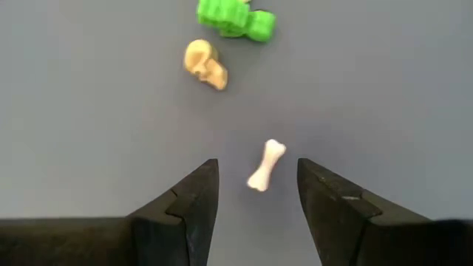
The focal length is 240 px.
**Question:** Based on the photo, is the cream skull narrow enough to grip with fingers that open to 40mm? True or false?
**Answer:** true

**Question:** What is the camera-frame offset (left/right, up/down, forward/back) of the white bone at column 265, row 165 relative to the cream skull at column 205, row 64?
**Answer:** 28mm to the right, 47mm down, 8mm forward

